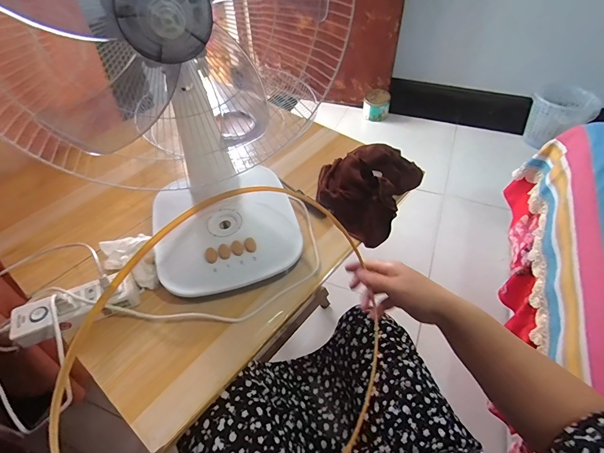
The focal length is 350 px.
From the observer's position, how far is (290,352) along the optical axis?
3.599 ft

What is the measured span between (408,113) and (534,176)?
111.0 cm

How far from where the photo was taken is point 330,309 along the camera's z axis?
1.15 m

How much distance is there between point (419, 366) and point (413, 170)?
0.40m

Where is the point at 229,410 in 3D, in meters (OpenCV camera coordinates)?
(-0.098, 0.247, 0.474)

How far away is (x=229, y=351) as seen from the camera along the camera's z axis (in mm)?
507

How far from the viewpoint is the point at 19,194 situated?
73.6 cm

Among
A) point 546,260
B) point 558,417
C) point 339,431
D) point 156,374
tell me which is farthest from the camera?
point 546,260

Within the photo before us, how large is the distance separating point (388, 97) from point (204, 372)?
1811mm

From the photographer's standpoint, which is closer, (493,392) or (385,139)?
(493,392)

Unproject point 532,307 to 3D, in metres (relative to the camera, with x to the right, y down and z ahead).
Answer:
(0.559, 0.196, 0.857)

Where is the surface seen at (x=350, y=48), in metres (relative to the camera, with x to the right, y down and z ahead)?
(0.248, -0.910, 1.799)

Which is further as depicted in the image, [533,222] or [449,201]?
[449,201]

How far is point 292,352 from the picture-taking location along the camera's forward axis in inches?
43.12

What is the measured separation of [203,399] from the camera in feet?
1.55

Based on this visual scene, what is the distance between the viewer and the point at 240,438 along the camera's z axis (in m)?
0.45

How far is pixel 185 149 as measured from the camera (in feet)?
1.89

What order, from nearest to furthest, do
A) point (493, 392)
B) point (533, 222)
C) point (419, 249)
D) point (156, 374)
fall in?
point (493, 392)
point (156, 374)
point (533, 222)
point (419, 249)

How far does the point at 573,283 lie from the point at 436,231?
605 millimetres

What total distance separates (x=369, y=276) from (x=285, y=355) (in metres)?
0.72

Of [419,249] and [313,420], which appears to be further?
[419,249]

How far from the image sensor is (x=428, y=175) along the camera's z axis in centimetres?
204.2

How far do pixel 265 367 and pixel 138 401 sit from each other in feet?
0.71
